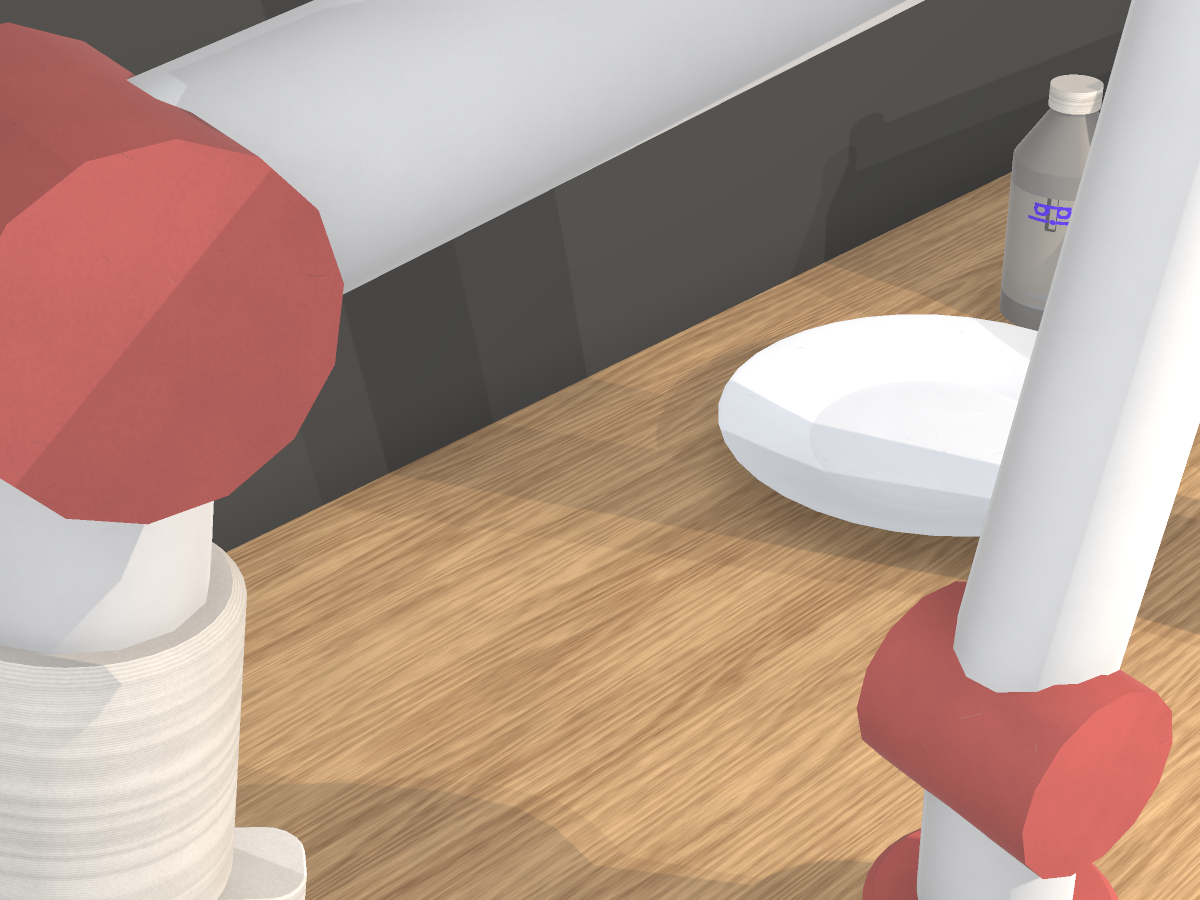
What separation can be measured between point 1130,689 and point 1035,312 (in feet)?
1.819

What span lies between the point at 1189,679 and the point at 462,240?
0.426m

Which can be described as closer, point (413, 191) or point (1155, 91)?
point (413, 191)

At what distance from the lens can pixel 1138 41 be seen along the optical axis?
544 mm

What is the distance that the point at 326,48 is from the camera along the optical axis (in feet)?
1.166

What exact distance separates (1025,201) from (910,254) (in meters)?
0.138

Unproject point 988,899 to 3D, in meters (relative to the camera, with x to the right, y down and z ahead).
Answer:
(0.135, 0.156, 0.650)

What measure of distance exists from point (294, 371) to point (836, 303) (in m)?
0.855

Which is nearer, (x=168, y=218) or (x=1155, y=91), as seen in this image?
(x=168, y=218)

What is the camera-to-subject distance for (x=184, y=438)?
0.338 metres

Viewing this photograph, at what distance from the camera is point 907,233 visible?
1.258 meters

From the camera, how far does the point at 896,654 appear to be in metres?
0.640

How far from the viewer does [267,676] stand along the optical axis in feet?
2.847

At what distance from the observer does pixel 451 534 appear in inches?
37.95

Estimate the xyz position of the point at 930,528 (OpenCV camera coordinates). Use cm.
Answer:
(16.3, 3.9, 92.4)

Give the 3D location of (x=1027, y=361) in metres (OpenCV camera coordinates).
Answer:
(0.245, -0.051, 1.075)

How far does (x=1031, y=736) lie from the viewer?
59.8 centimetres

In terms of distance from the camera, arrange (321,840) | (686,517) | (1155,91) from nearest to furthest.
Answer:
(1155,91) → (321,840) → (686,517)

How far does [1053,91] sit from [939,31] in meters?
0.159

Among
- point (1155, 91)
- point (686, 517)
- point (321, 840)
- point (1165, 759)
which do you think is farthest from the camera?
point (686, 517)

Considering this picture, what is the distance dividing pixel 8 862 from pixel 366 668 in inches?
19.51

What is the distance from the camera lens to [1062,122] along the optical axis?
3.547 ft

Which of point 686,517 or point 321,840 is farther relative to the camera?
point 686,517
